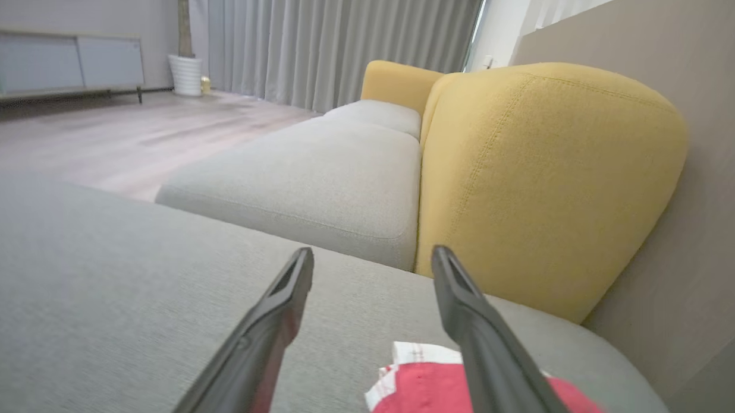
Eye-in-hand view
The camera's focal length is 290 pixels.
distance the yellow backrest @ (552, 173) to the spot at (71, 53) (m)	2.824
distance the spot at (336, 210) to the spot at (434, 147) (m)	0.461
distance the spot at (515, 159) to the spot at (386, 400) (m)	0.357
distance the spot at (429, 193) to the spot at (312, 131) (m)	0.555
